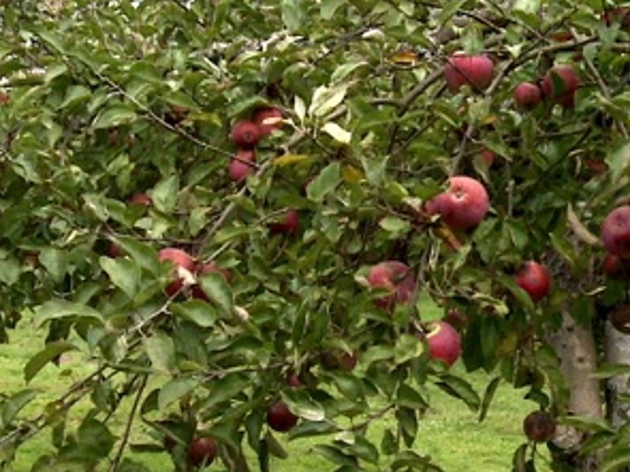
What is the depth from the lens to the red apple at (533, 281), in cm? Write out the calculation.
Edge pixels: (520, 265), (549, 294)
Physical size parallel to the image plane ≈ 8.4 cm
Size in pixels = √((549 − 520)² + (294 − 265)²) = 41 px
Focal length ≈ 1230 px
Depth = focal length × physical size / size in pixels = 1230 × 8.4 / 41 = 252.0 cm
